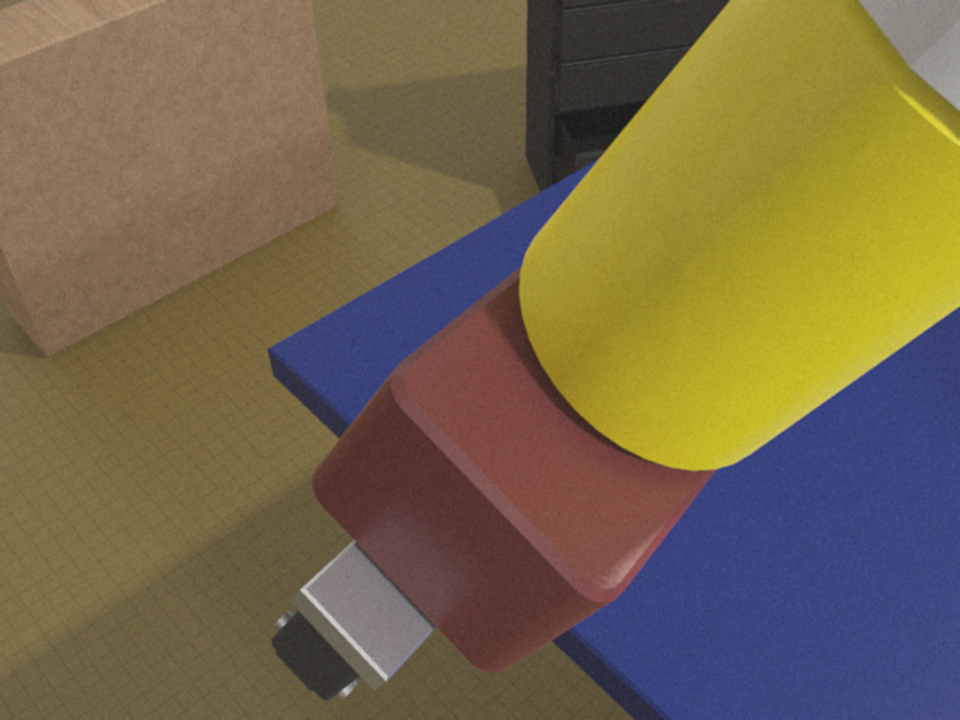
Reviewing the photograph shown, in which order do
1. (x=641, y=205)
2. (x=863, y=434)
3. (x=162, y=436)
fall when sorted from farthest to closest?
(x=162, y=436) → (x=863, y=434) → (x=641, y=205)

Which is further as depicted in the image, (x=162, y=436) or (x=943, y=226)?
(x=162, y=436)

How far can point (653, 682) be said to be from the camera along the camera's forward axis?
563 mm

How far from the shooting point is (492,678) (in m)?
1.355

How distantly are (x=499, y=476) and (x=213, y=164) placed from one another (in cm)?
169.3

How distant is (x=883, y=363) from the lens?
2.342 feet

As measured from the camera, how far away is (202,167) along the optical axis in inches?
69.00

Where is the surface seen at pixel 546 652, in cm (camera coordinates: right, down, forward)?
(8.1, 35.7, 137.8)

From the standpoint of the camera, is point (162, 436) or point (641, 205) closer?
point (641, 205)

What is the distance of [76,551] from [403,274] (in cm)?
91.7

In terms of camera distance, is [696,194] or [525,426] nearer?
[696,194]

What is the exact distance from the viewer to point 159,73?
161.1 cm

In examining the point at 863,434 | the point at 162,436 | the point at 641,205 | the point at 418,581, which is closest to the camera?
the point at 641,205

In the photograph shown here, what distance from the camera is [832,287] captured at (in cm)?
13.3

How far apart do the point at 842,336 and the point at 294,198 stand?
72.28 inches

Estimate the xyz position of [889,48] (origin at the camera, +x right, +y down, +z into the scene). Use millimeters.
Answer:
(42, -32, 116)

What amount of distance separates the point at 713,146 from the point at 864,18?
0.023m

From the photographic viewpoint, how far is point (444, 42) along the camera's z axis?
239.1cm

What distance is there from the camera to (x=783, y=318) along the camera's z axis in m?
0.138

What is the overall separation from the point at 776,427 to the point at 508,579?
0.145ft

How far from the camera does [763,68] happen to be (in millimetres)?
127

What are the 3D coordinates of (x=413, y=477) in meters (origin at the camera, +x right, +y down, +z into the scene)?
(-0.010, 0.017, 0.162)
